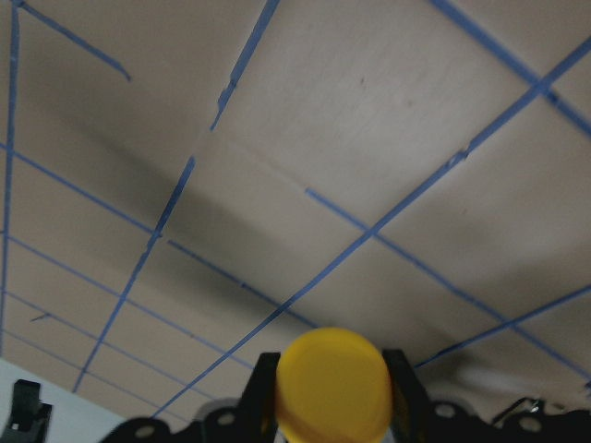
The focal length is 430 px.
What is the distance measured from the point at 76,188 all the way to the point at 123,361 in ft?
1.904

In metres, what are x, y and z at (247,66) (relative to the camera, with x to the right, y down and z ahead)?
(-0.052, -0.159, 0.443)

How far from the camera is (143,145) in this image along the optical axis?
1.818 feet

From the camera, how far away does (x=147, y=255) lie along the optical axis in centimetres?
72.1

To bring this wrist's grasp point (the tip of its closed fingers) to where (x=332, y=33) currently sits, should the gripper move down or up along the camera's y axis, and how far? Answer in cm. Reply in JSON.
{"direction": "up", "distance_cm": 23.2}

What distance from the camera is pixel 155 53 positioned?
18.08 inches

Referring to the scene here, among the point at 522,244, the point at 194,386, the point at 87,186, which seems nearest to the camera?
the point at 522,244

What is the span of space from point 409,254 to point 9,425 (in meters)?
0.466

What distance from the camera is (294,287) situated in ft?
2.228

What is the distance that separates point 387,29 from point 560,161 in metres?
0.218

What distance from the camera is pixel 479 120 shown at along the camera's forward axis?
419 mm

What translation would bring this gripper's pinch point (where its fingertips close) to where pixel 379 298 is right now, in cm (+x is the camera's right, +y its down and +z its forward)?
(11.1, 5.8, 48.6)

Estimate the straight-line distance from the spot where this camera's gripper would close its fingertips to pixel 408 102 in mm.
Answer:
333

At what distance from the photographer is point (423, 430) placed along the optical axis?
10.7 cm

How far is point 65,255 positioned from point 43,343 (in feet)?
1.580

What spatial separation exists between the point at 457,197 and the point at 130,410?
1229 mm

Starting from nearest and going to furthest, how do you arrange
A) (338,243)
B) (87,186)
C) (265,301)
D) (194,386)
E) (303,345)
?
1. (303,345)
2. (338,243)
3. (87,186)
4. (265,301)
5. (194,386)

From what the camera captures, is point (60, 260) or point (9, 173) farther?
point (60, 260)

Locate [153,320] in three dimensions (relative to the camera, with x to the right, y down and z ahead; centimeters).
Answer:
(-29.3, 20.2, 87.6)

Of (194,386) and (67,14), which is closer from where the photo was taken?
(67,14)

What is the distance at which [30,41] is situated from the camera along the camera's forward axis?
0.488 m

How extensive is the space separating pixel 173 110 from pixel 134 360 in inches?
29.74

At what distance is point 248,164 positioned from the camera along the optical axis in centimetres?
53.1

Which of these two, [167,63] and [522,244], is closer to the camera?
[167,63]

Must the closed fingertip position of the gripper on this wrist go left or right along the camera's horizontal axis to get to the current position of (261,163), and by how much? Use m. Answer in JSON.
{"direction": "left", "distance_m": 0.055}

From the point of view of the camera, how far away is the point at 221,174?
1.822 feet

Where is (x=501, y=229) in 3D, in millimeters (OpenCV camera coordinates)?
(239, 9, 503)
